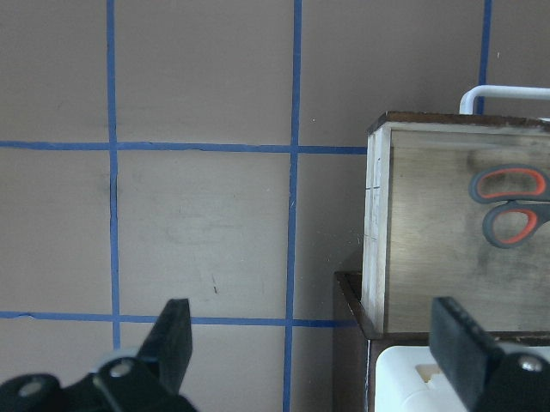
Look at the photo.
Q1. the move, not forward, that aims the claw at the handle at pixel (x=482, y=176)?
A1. 18.9 cm to the right; 1.4 cm up

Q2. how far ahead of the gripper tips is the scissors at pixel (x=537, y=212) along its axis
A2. about 26.0 cm

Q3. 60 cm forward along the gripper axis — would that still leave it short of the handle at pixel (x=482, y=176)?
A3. no

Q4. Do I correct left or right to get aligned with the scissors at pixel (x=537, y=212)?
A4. right

